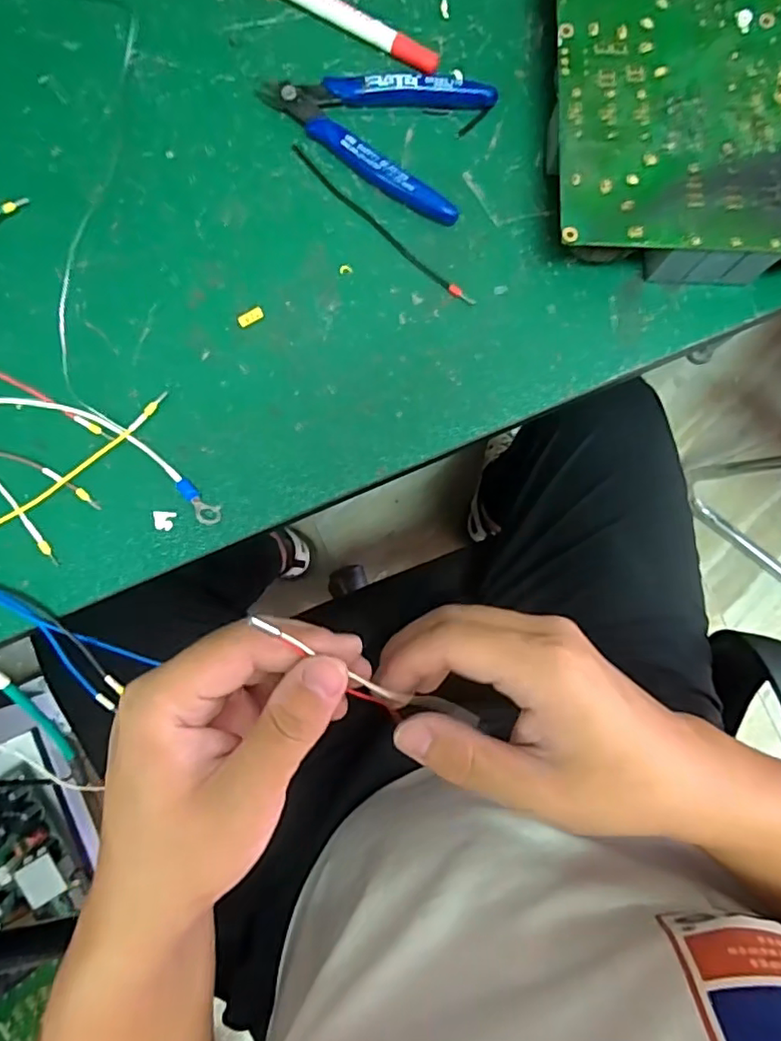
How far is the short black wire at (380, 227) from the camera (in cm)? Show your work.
Edge pixels: (292, 150), (469, 305)
Actual size ≈ 12.5 cm
Apparent size = √((469 − 292)² + (305 − 150)²) = 235 px
Focal length ≈ 590 px
Distance from the camera = focal length × actual size ÷ apparent size = 590 × 12.5 ÷ 235 = 31.4 cm
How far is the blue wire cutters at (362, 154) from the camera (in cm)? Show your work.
Edge pixels: (259, 91), (496, 100)
Actual size ≈ 12.6 cm
Apparent size = √((496 − 259)² + (100 − 91)²) = 237 px
Distance from the camera = focal length × actual size ÷ apparent size = 590 × 12.6 ÷ 237 = 31.4 cm
